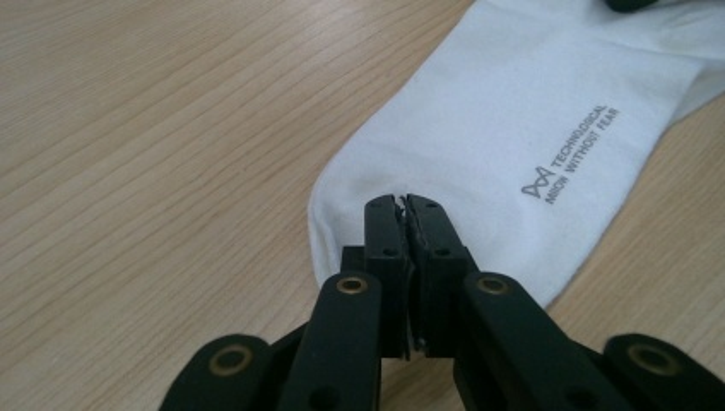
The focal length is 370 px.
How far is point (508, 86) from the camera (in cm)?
14.6
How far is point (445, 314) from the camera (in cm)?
7.4
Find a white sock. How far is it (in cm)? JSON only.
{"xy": [515, 134], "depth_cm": 12.4}
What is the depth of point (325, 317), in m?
0.061
